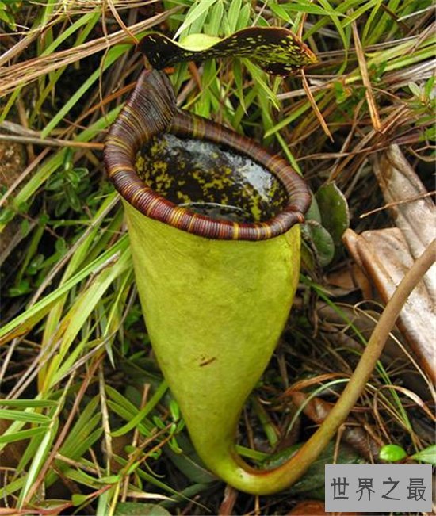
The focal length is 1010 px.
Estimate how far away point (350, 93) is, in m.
0.471
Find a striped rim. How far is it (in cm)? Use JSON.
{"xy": [177, 122], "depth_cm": 44.4}
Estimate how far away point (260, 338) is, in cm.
43.5
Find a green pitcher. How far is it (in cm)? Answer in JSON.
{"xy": [206, 260], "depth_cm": 40.5}
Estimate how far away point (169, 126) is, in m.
0.443
